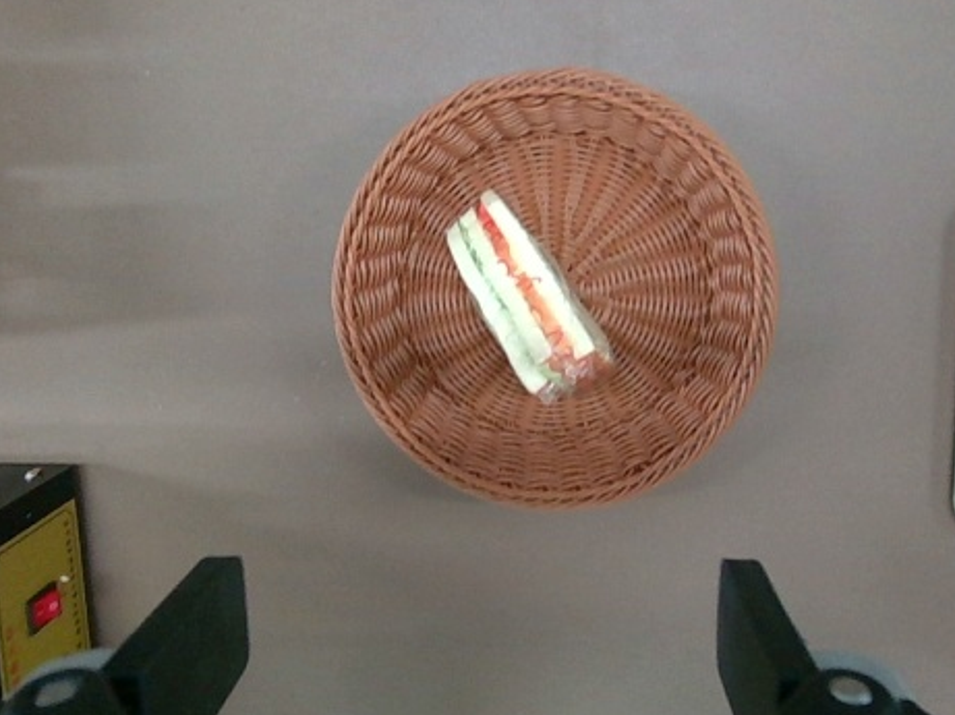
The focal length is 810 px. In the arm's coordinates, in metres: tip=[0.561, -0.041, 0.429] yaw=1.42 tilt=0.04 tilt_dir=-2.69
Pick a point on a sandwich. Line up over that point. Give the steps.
Sandwich: at (527, 301)
Going straight down, the gripper lands at: (536, 330)
Offset right in the picture ≈ -0.006 m
Offset up in the picture ≈ 0.015 m
Picture right, in the arm's axes = (cos(yaw), sin(yaw)) = (cos(1.42), sin(1.42)) = (0.150, 0.989)
Picture up, in the arm's axes = (-sin(yaw), cos(yaw)) = (-0.989, 0.150)
Move = offset right · picture right + offset up · picture up = -0.006 · (0.150, 0.989) + 0.015 · (-0.989, 0.150) = (-0.016, -0.004) m
Target = tip + move = (0.561, -0.041) + (-0.016, -0.004) = (0.545, -0.045) m
Distance to move = √((-0.016)² + (-0.004)²) = 0.016 m
Lined up before moving (within 0.02 m)? 0.016 < 0.02, so yes
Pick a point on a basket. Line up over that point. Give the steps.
Basket: at (709, 220)
Going straight down, the gripper lands at: (536, 330)
Offset right in the picture ≈ 0.115 m
Offset up in the picture ≈ 0.061 m
Picture right, in the arm's axes = (cos(yaw), sin(yaw)) = (cos(1.42), sin(1.42)) = (0.150, 0.989)
Picture up, in the arm's axes = (-sin(yaw), cos(yaw)) = (-0.989, 0.150)
Move = offset right · picture right + offset up · picture up = 0.115 · (0.150, 0.989) + 0.061 · (-0.989, 0.150) = (-0.043, 0.123) m
Target = tip + move = (0.561, -0.041) + (-0.043, 0.123) = (0.518, 0.082) m
Distance to move = √((-0.043)² + 0.123²) = 0.130 m
Lined up before moving (within 0.02 m)? 0.130 ≥ 0.02, so no
